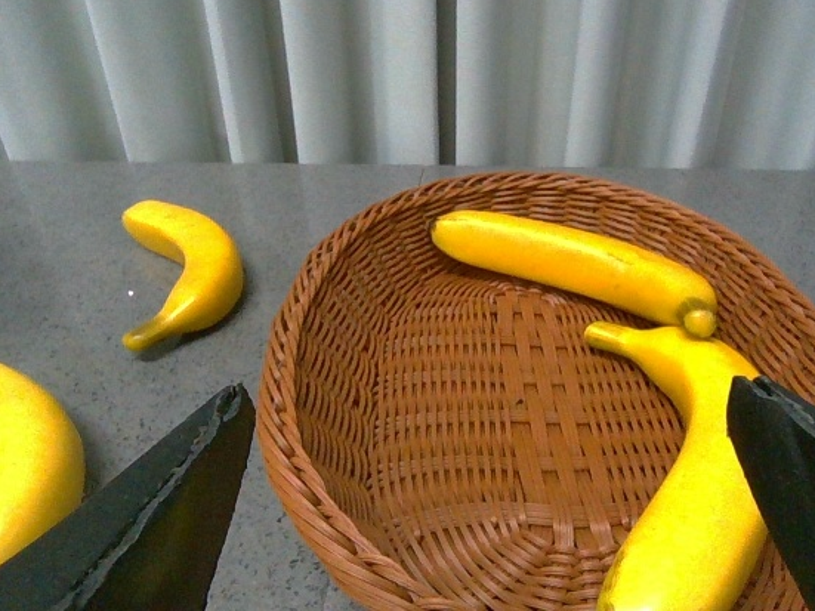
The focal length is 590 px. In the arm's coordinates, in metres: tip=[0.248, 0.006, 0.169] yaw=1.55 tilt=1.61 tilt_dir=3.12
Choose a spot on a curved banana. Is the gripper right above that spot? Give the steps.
Curved banana: pixel (21, 437)
Going straight down, the gripper lands: below the picture
Offset right in the picture ≈ -0.189 m
Offset up in the picture ≈ 0.112 m
Picture right, in the arm's axes = (cos(yaw), sin(yaw)) = (cos(1.55), sin(1.55)) = (0.021, 1.000)
Picture up, in the arm's axes = (-sin(yaw), cos(yaw)) = (-1.000, 0.021)
Move = offset right × picture right + offset up × picture up = -0.189 × (0.021, 1.000) + 0.112 × (-1.000, 0.021) = (-0.116, -0.187) m
Target = tip + move = (0.248, 0.006) + (-0.116, -0.187) = (0.132, -0.181) m
Length of the move = √((-0.116)² + (-0.187)²) = 0.220 m
Lined up (within 0.02 m)? 0.220 ≥ 0.02, so no
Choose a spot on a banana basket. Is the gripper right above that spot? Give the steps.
Banana basket: pixel (465, 459)
Going straight down, the gripper lands: below the picture
Offset right in the picture ≈ 0.005 m
Offset up in the picture ≈ 0.124 m
Picture right, in the arm's axes = (cos(yaw), sin(yaw)) = (cos(1.55), sin(1.55)) = (0.021, 1.000)
Picture up, in the arm's axes = (-sin(yaw), cos(yaw)) = (-1.000, 0.021)
Move = offset right × picture right + offset up × picture up = 0.005 × (0.021, 1.000) + 0.124 × (-1.000, 0.021) = (-0.124, 0.008) m
Target = tip + move = (0.248, 0.006) + (-0.124, 0.008) = (0.124, 0.014) m
Length of the move = √((-0.124)² + 0.008²) = 0.124 m
Lined up (within 0.02 m)? 0.124 ≥ 0.02, so no
